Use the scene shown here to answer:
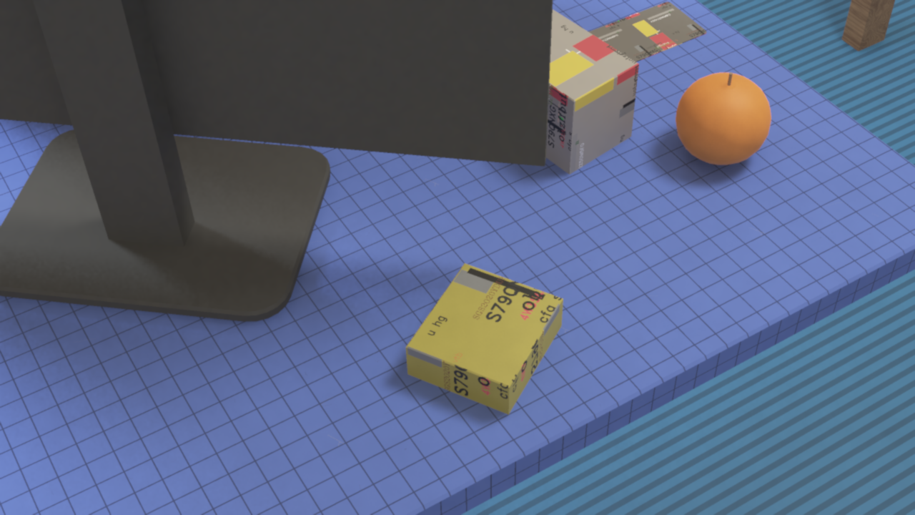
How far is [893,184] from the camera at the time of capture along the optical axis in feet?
2.957

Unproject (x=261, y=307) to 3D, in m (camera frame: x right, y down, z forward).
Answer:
(-0.129, 0.033, 0.817)

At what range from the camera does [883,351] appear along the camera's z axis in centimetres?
178.2

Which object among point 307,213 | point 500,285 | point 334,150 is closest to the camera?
point 500,285

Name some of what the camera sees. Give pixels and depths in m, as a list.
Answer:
- card (650, 31): 1.035 m

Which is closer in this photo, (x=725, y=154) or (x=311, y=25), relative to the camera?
(x=311, y=25)

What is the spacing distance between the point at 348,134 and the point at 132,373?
0.207 m

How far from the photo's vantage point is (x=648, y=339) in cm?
80.5

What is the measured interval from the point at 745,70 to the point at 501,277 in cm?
32.5

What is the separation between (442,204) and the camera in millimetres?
896

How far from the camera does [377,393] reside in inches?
30.63

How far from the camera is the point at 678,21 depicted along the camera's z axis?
1045 millimetres

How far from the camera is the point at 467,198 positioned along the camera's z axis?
900 mm

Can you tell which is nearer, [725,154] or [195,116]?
[195,116]

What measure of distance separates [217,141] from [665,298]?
1.173 feet

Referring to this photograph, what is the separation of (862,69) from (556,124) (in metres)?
1.513

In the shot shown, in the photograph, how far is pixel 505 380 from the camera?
2.451 ft

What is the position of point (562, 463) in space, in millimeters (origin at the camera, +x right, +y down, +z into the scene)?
(142, 277, 1659)
